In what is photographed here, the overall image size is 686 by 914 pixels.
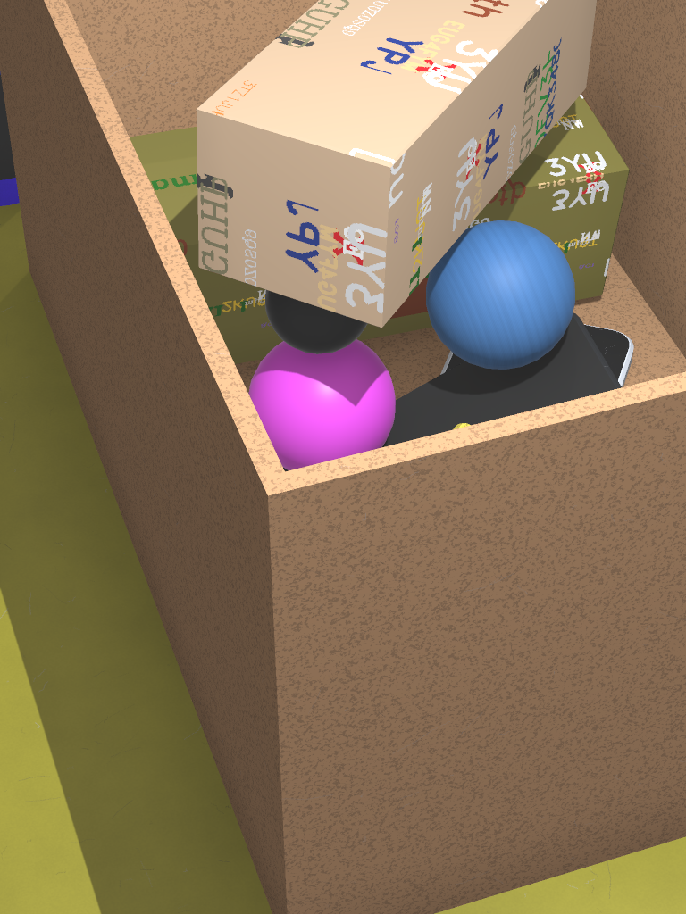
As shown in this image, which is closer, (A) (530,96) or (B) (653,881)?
(B) (653,881)

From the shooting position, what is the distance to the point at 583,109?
2.918 ft

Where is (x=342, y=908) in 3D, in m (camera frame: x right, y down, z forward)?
(0.000, 0.148, 0.680)

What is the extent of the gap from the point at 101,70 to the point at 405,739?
37.3 cm

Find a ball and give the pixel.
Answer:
(501, 295)

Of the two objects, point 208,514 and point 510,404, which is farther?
point 510,404

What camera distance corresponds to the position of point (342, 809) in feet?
2.104

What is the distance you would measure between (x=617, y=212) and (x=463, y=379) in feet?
0.401

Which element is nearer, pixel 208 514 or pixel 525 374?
pixel 208 514

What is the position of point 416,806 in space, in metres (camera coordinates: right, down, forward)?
(0.023, 0.110, 0.654)

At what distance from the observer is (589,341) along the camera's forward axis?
2.616 feet

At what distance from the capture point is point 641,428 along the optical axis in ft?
1.860

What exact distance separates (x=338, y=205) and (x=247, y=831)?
21.6cm

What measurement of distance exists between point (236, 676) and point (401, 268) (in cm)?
15.8

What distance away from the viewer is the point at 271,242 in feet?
2.366

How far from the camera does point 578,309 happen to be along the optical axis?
0.919 meters

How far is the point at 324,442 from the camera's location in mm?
772

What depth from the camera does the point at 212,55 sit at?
891 mm
